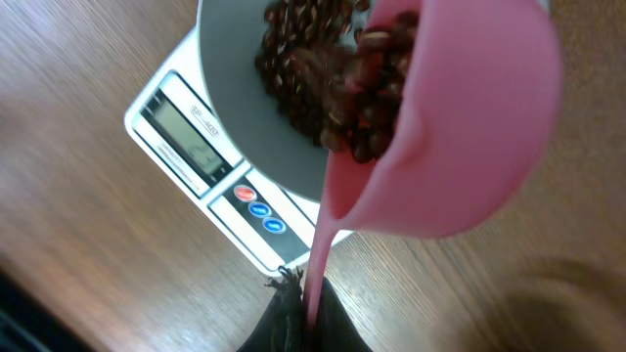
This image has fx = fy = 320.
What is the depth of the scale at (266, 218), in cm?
20.8
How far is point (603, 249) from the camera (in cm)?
20.8
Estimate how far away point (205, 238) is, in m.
0.248
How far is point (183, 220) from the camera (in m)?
0.245
